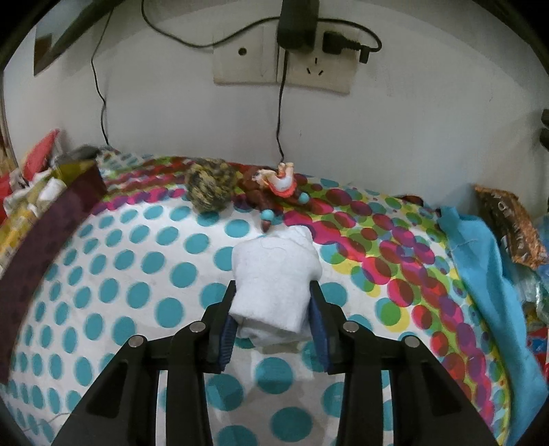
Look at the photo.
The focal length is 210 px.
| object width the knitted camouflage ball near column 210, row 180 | 0.046 metres |
